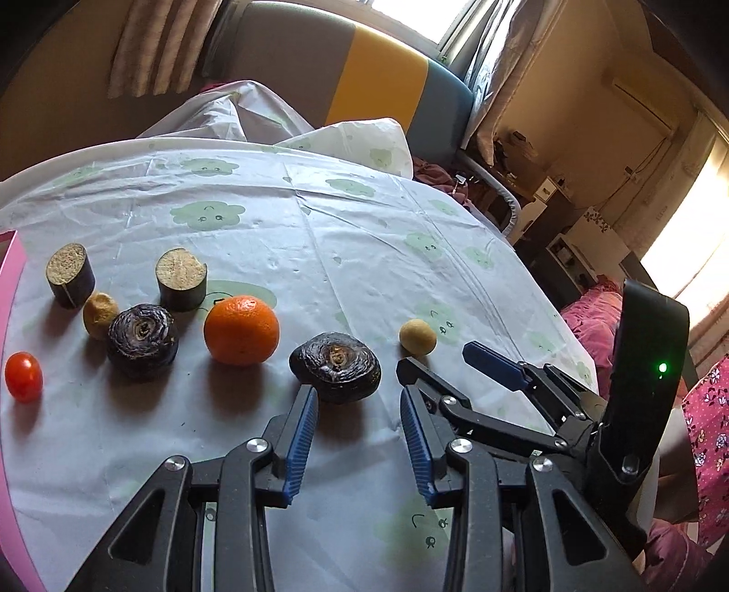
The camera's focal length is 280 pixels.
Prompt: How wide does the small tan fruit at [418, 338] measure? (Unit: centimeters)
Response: Approx. 2.9 cm

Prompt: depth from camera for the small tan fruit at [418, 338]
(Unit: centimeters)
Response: Approx. 19.9 cm

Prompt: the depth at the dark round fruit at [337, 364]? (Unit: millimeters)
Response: Approx. 146 mm

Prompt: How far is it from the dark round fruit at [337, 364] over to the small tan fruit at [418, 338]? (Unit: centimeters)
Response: Approx. 7.6 cm

